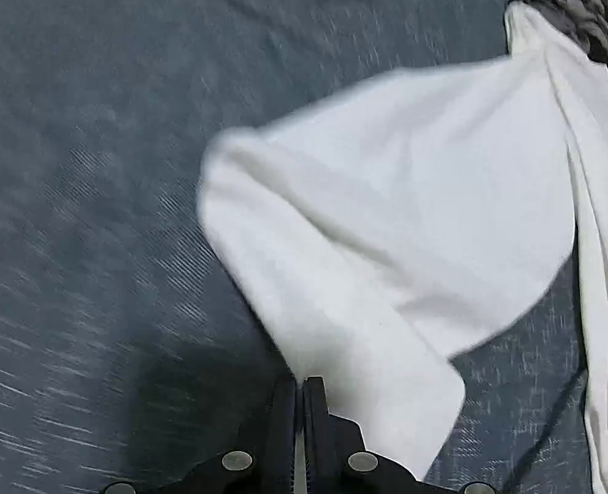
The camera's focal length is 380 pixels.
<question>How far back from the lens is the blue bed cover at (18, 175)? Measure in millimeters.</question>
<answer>Close to 116 mm.</answer>
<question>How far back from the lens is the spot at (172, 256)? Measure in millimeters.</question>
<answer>Close to 122 mm.</answer>
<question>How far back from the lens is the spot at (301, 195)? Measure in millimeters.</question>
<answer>Close to 144 mm.</answer>
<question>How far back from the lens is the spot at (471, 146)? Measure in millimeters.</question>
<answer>Close to 187 mm.</answer>
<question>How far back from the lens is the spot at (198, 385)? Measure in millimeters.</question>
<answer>Close to 109 mm.</answer>
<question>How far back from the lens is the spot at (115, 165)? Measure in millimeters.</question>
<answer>Close to 128 mm.</answer>
